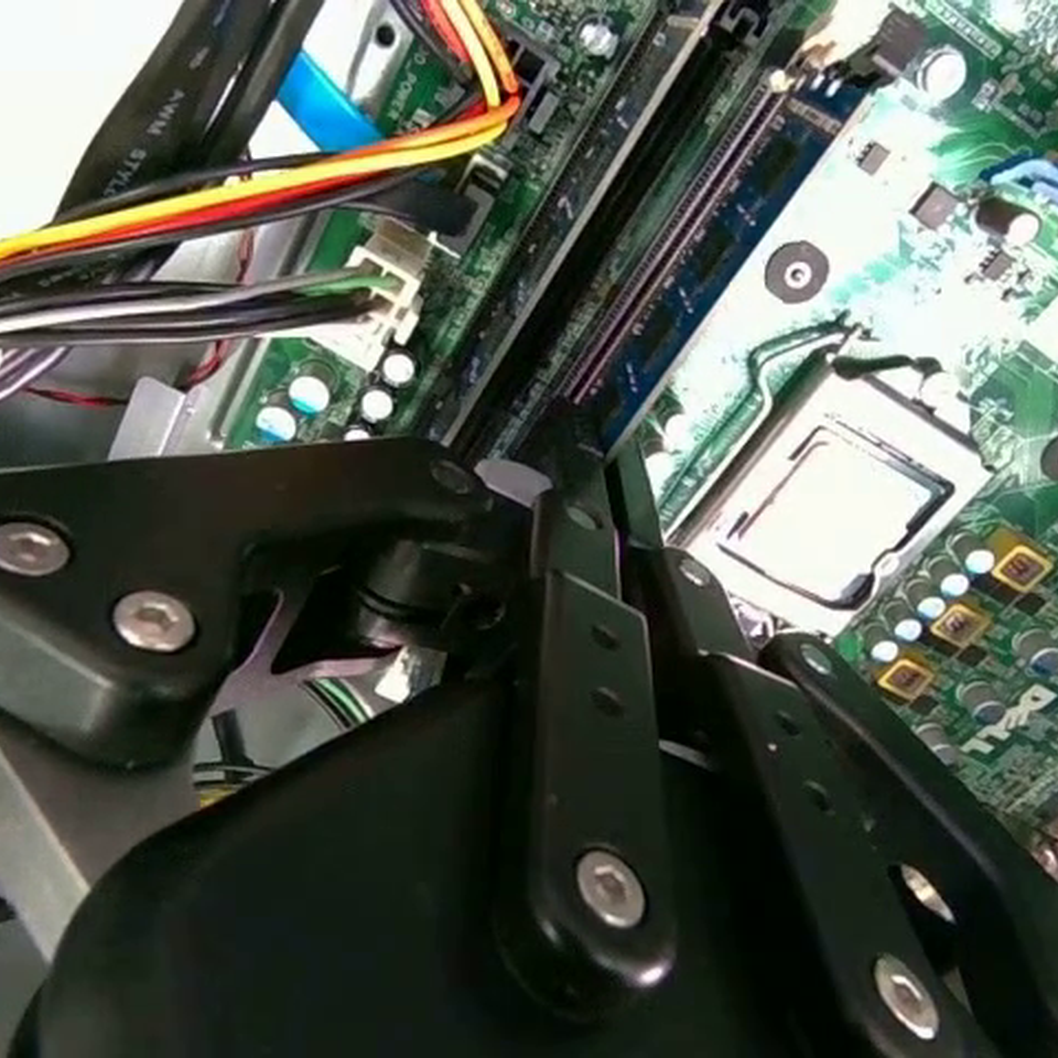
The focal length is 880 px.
To get to the blue strip near (x=325, y=111) in this view, which way must the processor socket near (x=849, y=479) slide, left or right?
Options: left | right
left
Is the processor socket near (x=849, y=479) too wide to be grasped by fingers that can open only to 1 inch?
Options: No | Yes
Yes
Answer down or up: on screen, which way is the processor socket near (x=849, y=479) from the blue strip near (x=325, y=111)?
Options: up | down
down
When the blue strip near (x=325, y=111) is the comparison point, does the processor socket near (x=849, y=479) sit closer to the camera or farther from it?
Options: farther | closer
farther
